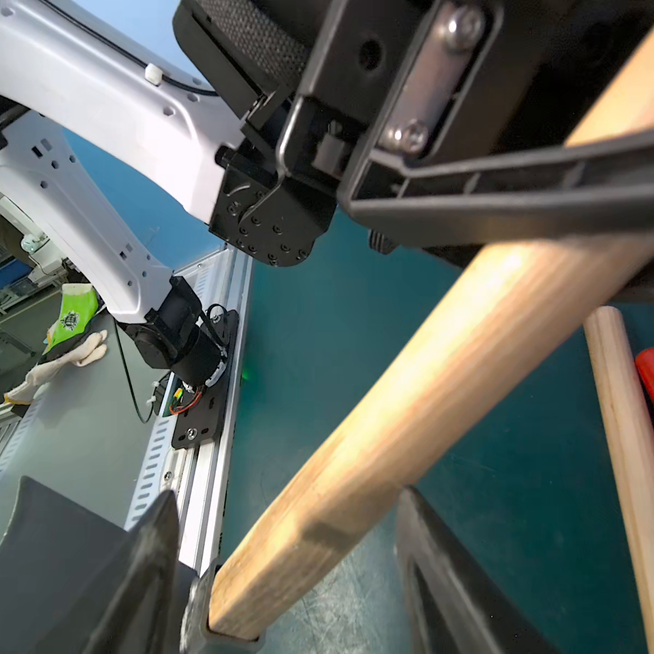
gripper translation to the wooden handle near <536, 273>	1.7 inches to the right, 2.5 inches up, 0.1 inches forward.
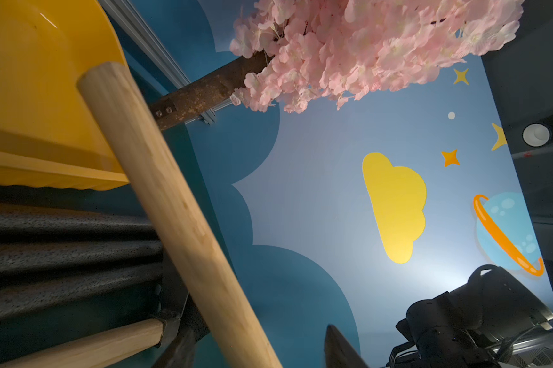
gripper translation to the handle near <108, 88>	2.6 inches to the left, 3.5 inches up, 1.7 inches forward.
